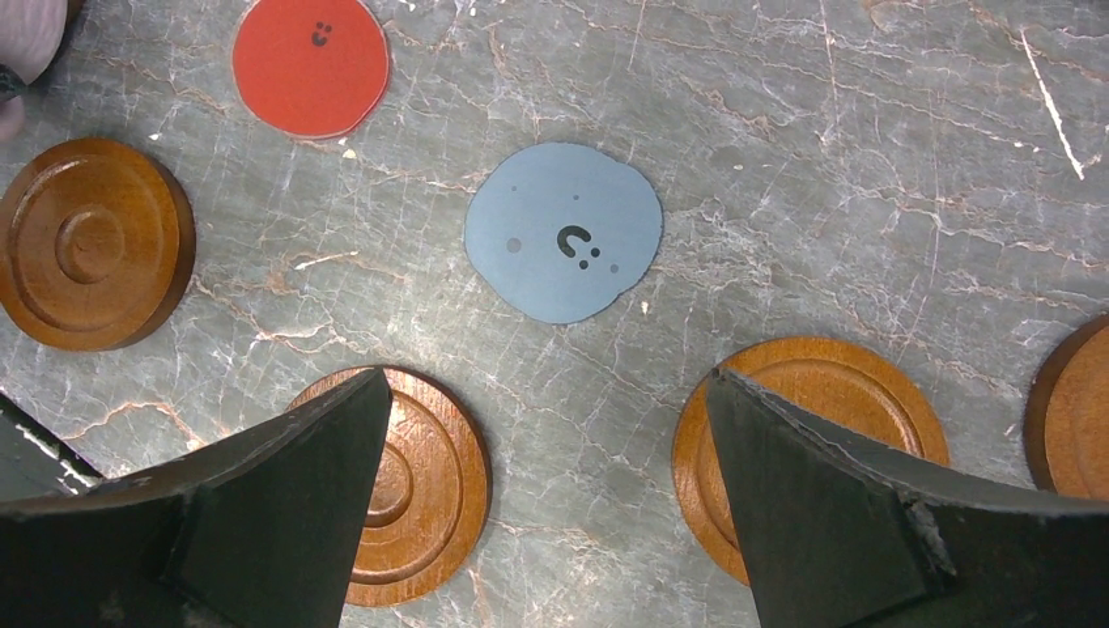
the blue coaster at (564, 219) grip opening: 3.3 in
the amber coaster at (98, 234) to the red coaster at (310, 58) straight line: 5.6 in
